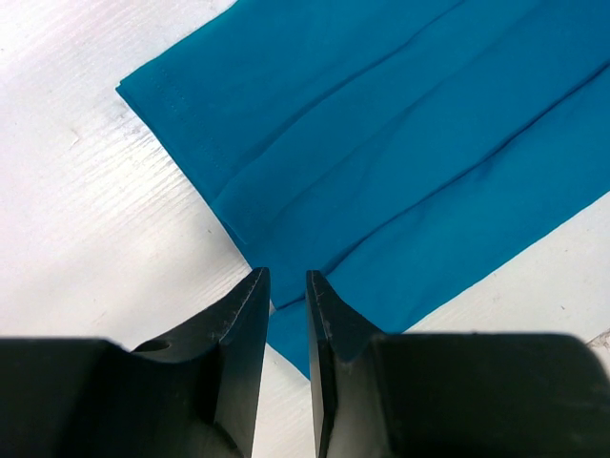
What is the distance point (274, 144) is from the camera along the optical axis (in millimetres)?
208

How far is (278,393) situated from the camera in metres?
0.26

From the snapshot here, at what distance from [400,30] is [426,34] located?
0.01 m

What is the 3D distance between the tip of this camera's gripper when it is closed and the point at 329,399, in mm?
76

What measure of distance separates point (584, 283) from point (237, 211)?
25.5 centimetres

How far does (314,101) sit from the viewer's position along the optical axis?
0.21 meters

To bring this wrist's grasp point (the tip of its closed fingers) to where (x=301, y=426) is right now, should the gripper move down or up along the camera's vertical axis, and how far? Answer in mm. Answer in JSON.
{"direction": "down", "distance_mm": 123}

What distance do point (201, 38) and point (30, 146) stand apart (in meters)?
0.11

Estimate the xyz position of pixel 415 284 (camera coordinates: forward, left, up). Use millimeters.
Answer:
(244, -74, -32)

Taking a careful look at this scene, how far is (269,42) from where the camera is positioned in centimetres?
19.8

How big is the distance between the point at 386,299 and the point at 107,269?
0.18 m

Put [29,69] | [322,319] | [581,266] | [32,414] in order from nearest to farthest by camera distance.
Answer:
[32,414] < [322,319] < [29,69] < [581,266]

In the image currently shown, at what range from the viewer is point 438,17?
207 millimetres

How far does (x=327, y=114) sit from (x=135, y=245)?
0.14 m

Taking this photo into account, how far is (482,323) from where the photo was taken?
26.8 centimetres

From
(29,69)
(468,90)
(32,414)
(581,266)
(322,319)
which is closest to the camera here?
(32,414)

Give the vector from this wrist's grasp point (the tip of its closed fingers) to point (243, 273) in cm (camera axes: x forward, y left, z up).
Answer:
(8.7, 3.1, -0.7)

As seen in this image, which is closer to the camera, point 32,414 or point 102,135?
point 32,414

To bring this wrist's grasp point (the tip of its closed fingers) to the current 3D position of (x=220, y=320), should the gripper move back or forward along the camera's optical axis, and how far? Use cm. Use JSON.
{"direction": "back", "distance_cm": 5.8}

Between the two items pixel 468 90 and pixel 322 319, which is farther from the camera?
pixel 468 90

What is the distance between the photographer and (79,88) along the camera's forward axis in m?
0.20

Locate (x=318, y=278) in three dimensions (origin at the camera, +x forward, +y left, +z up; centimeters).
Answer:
(13.0, -0.6, -1.5)

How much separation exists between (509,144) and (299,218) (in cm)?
13.9

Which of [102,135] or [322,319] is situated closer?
[322,319]

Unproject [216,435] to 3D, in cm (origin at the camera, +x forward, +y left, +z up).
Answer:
(7.2, 1.6, -3.9)

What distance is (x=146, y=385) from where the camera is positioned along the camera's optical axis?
4.4 centimetres

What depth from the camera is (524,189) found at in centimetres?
23.6
